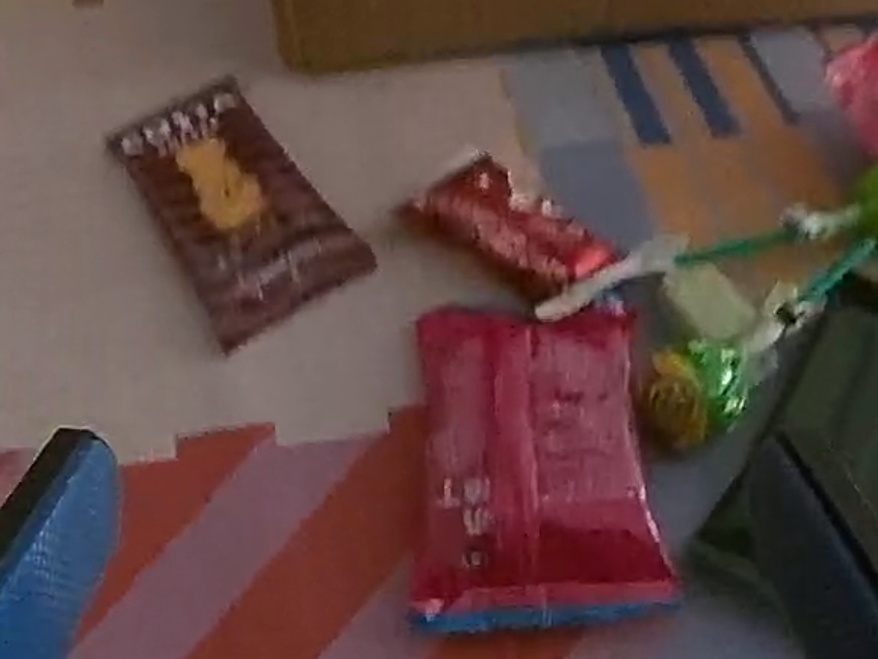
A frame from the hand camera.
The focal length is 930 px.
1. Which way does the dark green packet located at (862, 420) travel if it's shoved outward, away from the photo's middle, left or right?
right
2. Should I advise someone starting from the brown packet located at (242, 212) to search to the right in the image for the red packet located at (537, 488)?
yes
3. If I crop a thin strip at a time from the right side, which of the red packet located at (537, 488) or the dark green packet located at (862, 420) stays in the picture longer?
the red packet
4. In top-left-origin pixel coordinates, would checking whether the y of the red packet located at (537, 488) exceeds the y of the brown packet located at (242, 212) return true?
yes
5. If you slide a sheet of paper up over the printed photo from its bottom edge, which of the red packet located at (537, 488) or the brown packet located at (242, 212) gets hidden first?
the red packet
